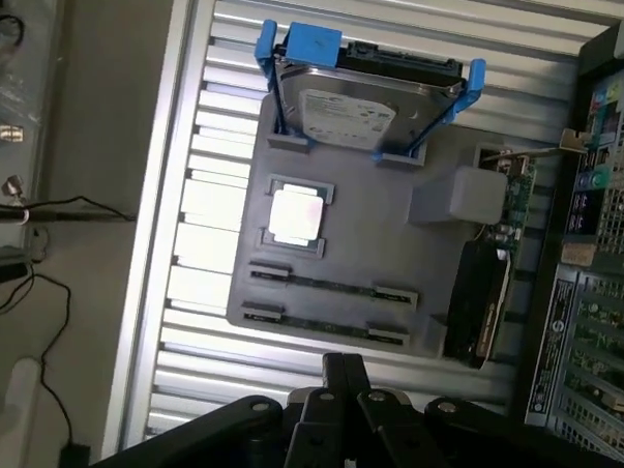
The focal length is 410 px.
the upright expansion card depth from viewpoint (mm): 290
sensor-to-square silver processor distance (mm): 346
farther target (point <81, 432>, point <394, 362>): point <81, 432>
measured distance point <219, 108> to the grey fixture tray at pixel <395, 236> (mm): 195
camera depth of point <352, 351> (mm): 371
